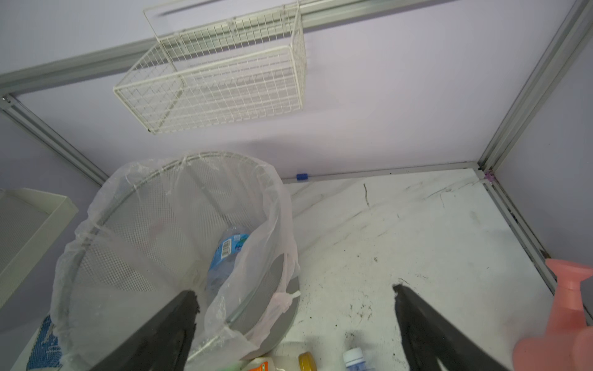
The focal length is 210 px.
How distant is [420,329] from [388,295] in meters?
0.398

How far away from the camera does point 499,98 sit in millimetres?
447

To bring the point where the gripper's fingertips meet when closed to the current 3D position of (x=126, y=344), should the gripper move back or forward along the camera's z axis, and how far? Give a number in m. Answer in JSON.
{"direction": "back", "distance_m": 0.030}

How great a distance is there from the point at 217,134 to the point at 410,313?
56.8 cm

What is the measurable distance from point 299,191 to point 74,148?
0.702m

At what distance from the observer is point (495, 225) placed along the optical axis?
1.470ft

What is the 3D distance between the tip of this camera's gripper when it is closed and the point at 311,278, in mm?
395

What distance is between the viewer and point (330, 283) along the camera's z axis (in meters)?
0.443

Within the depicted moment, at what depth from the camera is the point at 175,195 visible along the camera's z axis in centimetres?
35.9

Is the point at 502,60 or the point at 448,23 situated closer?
the point at 448,23

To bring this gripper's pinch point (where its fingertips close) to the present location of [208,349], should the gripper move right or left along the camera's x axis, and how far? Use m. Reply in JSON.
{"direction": "left", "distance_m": 0.068}

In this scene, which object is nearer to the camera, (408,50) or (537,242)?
(408,50)

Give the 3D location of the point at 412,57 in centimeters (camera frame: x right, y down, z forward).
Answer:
(22.9, -21.8, 39.9)

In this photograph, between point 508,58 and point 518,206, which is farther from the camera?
point 518,206

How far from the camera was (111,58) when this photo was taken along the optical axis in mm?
421

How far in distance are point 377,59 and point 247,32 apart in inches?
9.80

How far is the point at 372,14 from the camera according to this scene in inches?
13.64

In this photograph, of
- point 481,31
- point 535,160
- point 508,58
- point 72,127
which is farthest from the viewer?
point 72,127

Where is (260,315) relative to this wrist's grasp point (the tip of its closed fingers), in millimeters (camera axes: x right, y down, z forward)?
(-32, 80, 119)

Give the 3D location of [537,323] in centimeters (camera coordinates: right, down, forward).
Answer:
(40.4, 22.3, 34.4)

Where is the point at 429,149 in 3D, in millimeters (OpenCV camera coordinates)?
(366, -76, 557)

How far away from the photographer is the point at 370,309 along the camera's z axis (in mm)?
400

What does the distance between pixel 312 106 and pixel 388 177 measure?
0.284 meters

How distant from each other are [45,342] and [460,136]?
1.098m

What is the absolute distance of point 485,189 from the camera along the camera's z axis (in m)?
0.502

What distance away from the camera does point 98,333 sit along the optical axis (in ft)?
0.685

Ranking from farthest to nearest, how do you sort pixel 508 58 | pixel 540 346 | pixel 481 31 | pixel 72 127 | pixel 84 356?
pixel 72 127 → pixel 508 58 → pixel 481 31 → pixel 540 346 → pixel 84 356
